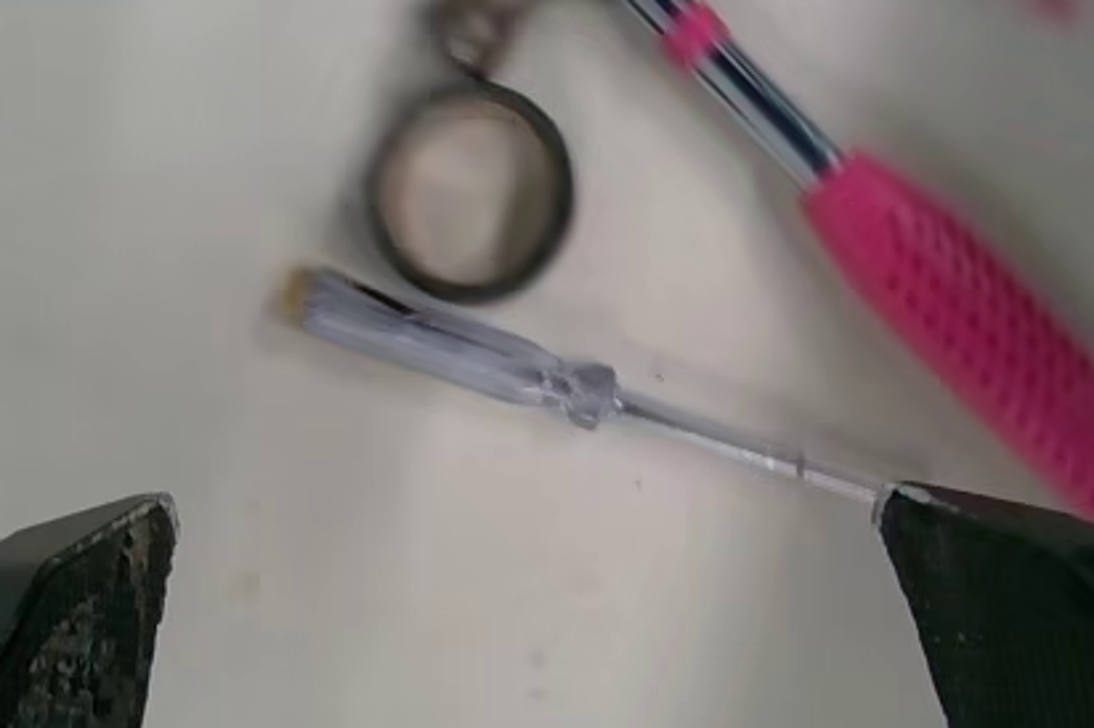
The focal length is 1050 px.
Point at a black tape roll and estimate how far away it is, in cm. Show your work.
Location: (527, 229)
Edge pixels: (403, 277), (538, 109)
Size in the image = sqrt((538 - 403)^2 + (277 - 109)^2) = 216 px
Actual size ≈ 4.0 cm
Depth = focal length * actual size / size in the image = 1050 * 4.0 / 216 = 19.4 cm
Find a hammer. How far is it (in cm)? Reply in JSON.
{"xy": [917, 264], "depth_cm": 17.5}
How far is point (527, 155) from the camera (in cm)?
19.6
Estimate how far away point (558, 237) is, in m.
0.196
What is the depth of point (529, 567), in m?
0.202
